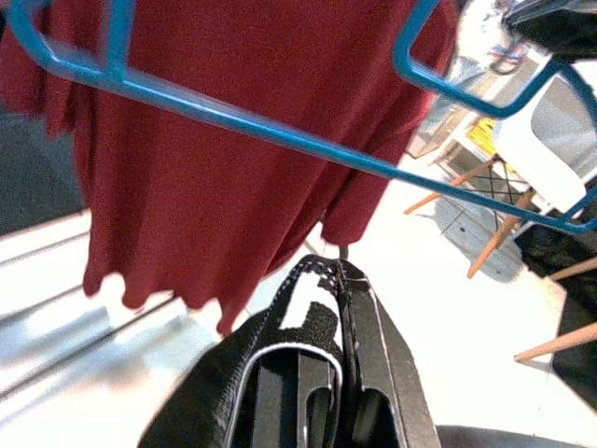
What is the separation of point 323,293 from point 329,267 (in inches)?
0.46

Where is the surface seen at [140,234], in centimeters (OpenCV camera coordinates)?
(-23.8, 1.9, 56.1)

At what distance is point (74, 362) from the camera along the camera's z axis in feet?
2.37

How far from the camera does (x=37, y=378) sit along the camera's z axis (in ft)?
2.25

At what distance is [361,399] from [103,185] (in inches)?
19.49

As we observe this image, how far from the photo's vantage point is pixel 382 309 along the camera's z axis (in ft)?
0.26

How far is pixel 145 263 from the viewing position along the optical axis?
1.995 ft

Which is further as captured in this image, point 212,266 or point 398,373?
point 212,266

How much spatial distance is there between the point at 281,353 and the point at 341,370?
11 millimetres

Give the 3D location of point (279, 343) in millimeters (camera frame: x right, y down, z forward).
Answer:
(-4, 21, 65)

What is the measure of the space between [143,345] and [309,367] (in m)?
0.83

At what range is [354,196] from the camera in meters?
0.50

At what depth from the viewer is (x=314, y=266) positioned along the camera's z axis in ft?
0.28

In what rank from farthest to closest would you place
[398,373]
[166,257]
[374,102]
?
[166,257]
[374,102]
[398,373]

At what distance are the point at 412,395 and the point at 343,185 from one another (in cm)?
44.5

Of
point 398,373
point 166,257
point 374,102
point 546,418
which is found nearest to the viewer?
point 398,373

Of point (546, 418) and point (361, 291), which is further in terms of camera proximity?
point (546, 418)

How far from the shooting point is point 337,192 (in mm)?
518

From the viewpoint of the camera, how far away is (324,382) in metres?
0.06

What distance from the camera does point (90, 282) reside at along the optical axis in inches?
25.57

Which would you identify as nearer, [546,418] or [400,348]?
[400,348]

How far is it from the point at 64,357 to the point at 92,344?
50mm

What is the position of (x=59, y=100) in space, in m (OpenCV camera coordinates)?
(-0.245, -0.123, 0.382)
